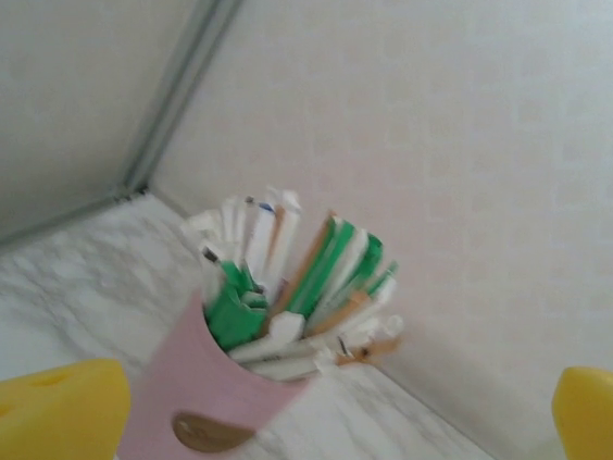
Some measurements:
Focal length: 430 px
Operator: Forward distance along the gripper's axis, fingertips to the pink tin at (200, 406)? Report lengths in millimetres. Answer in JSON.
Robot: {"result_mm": 118}
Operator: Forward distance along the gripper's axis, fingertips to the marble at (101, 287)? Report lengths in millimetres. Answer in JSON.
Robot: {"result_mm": 277}
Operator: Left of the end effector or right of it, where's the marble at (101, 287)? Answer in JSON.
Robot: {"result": "left"}
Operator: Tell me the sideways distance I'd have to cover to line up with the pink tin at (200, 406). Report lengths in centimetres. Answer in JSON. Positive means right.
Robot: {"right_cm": -9.1}
